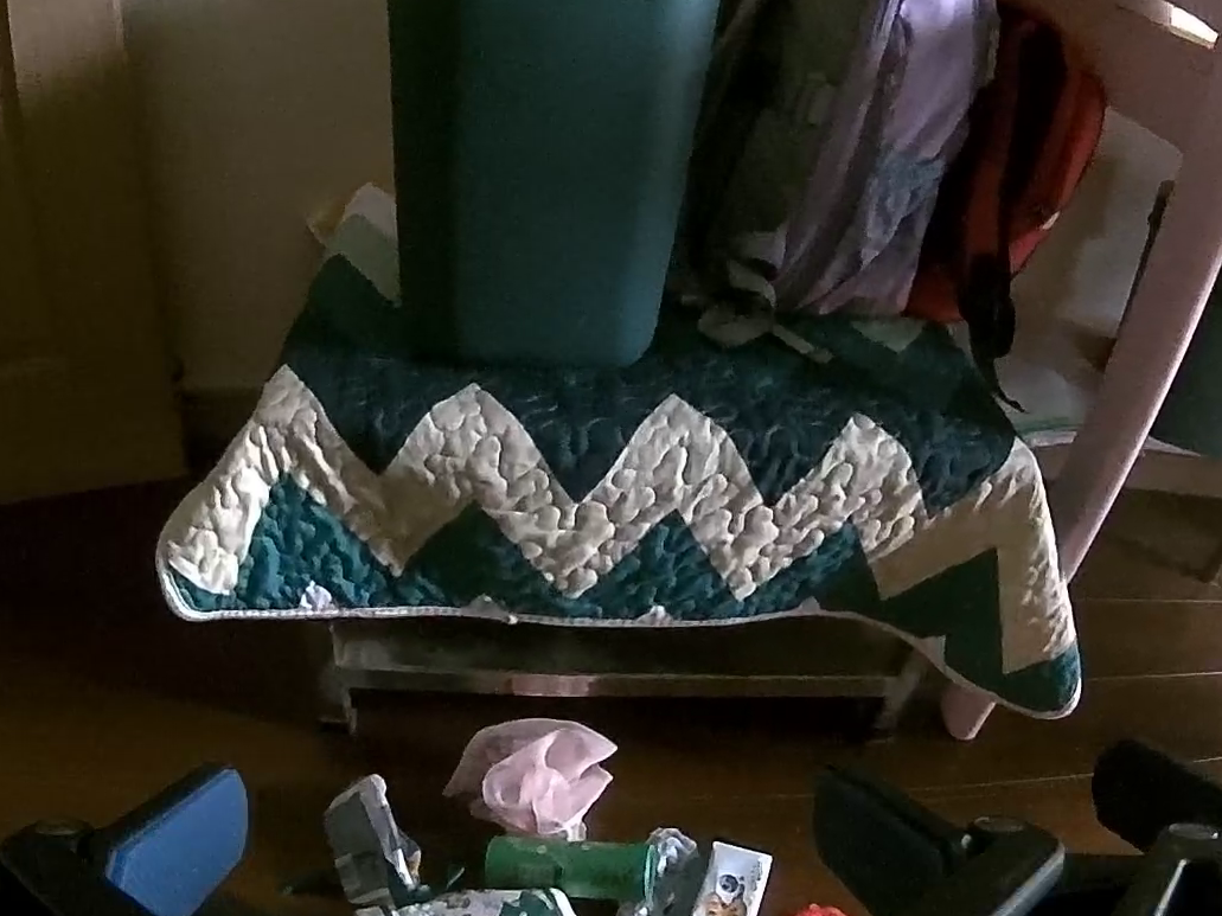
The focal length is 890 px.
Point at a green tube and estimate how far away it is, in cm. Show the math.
Pixel: (560, 862)
Opposite edges: (481, 865), (644, 873)
Size in the image = √((644 - 481)² + (873 - 865)²) = 163 px
Actual size ≈ 13.3 cm
Depth = focal length × actual size / size in the image = 890 × 13.3 / 163 = 72.6 cm
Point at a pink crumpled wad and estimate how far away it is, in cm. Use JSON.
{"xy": [533, 774], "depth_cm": 71.6}
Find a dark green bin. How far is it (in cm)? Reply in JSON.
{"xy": [544, 161], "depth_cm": 52.1}
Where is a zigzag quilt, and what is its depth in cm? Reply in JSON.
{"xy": [611, 501], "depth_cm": 61.6}
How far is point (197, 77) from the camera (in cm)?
83.9
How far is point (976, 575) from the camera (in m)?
0.664
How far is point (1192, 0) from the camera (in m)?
0.413
